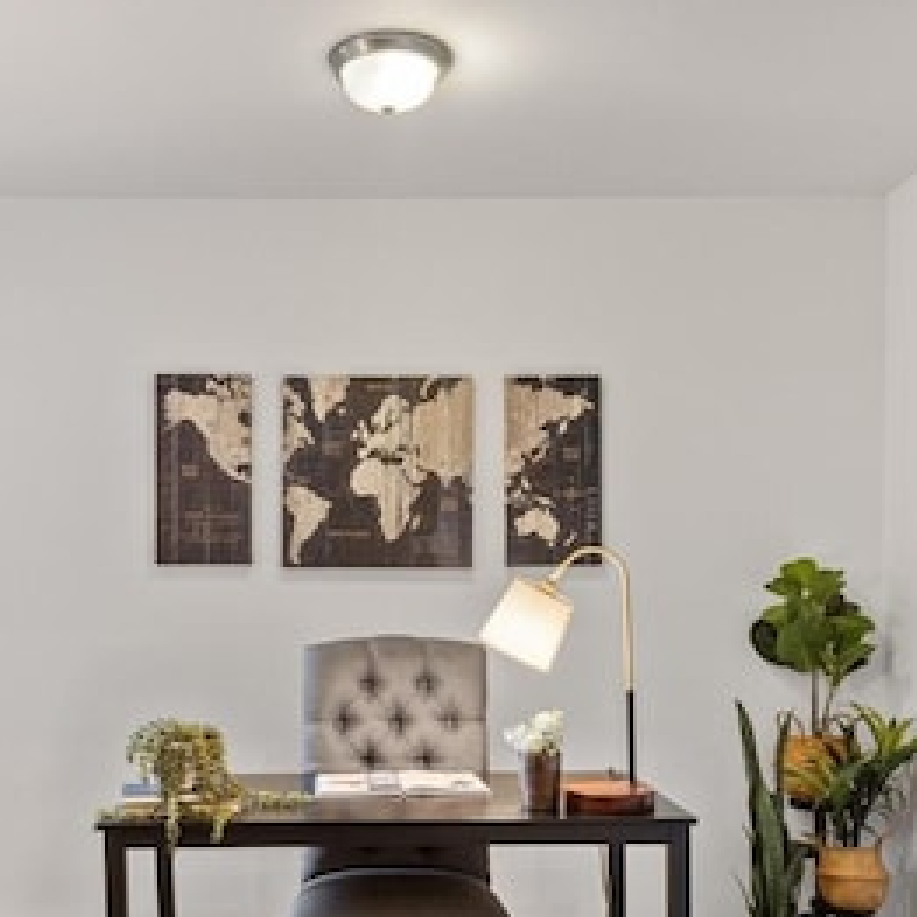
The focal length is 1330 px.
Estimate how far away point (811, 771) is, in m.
3.898
